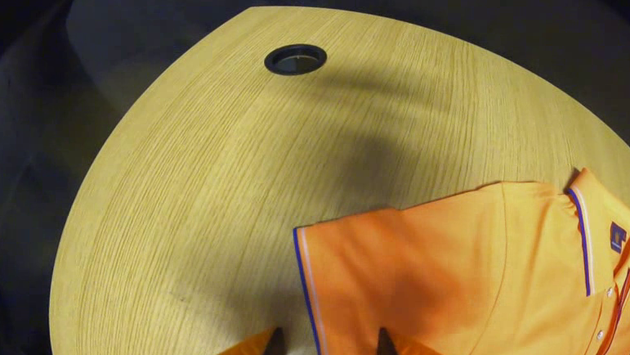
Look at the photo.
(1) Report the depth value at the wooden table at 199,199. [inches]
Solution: 6.4 in
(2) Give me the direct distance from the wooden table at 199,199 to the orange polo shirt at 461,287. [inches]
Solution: 7.1 in
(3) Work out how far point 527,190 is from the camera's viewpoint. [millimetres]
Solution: 149 mm
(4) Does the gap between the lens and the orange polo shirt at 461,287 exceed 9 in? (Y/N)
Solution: N
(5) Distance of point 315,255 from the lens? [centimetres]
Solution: 14.2 cm
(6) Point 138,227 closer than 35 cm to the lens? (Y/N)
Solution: Y
